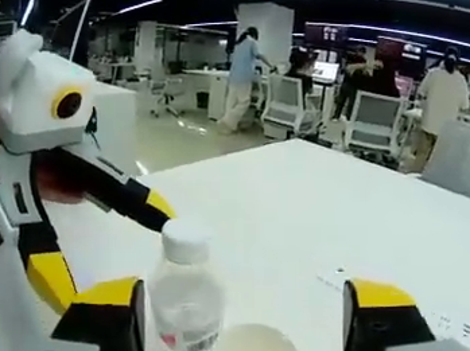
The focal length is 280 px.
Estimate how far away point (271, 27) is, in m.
5.29
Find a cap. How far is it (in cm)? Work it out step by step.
Location: (185, 237)
Edge pixels: (163, 241), (208, 241)
Apparent size = 208 - 163 = 45 px
Real size ≈ 2.8 cm
Distance from the camera = focal length × real size / apparent size = 280 × 2.8 / 45 = 17.4 cm
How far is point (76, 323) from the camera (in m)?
0.07
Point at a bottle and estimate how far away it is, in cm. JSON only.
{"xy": [187, 299], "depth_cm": 17.2}
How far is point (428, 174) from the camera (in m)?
1.21
